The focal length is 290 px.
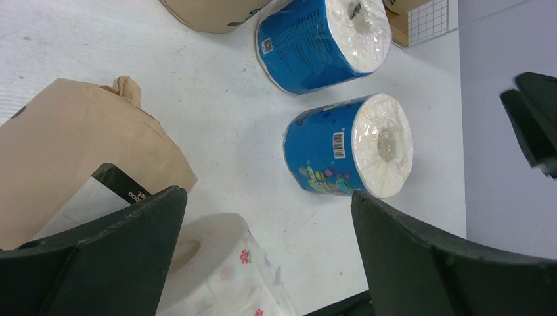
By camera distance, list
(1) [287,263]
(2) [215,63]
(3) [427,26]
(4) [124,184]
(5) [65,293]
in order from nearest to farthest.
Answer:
(5) [65,293] < (4) [124,184] < (2) [215,63] < (1) [287,263] < (3) [427,26]

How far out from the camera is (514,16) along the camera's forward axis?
0.658 meters

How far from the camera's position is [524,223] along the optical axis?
2.054 ft

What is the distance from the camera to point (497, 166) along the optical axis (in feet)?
2.196

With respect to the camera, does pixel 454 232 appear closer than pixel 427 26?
No

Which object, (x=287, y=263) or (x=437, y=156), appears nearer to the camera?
(x=287, y=263)

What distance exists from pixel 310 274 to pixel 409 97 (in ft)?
1.250

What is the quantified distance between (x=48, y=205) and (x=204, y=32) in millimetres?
218

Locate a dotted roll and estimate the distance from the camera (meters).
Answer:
(224, 270), 0.176 meters

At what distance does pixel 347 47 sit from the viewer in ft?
0.857

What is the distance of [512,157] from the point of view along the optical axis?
2.122ft

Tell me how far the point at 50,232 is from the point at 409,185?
1.730 feet

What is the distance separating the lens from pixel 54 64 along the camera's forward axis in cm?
21.1

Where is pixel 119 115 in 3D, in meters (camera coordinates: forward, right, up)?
(0.152, -0.084, 0.025)

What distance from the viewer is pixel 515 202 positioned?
641mm

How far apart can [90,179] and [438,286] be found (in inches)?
5.91

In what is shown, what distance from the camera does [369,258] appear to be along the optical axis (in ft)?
0.395

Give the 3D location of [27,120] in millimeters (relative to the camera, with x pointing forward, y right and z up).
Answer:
(144, -127, 21)
